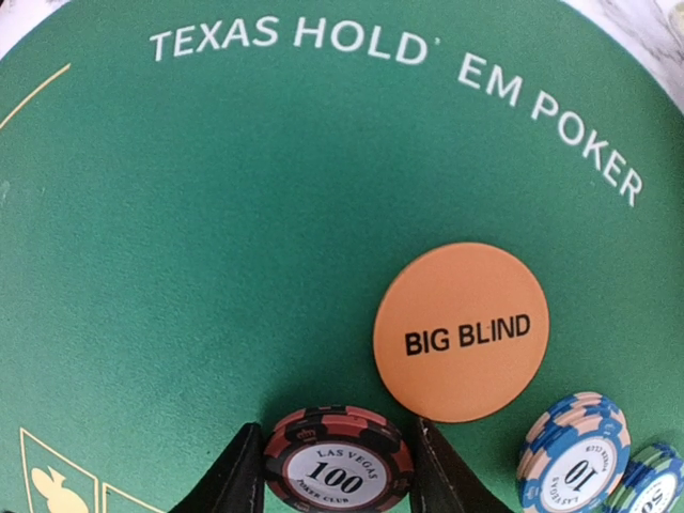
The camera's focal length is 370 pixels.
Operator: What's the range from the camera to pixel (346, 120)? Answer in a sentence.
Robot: It's 9.3 cm away.
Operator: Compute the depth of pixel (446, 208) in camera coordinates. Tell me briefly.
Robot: About 9.3 cm from the camera.
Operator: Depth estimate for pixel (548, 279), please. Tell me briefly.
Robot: Approximately 9.2 cm.
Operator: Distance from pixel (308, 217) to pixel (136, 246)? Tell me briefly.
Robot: About 5.1 cm.
